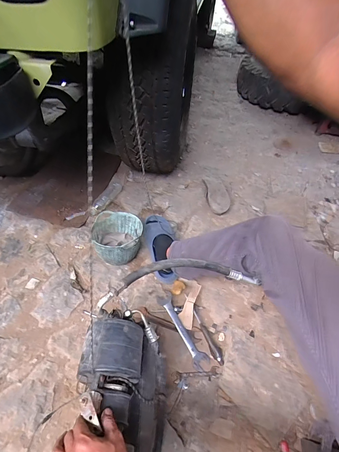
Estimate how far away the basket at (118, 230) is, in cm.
98.4
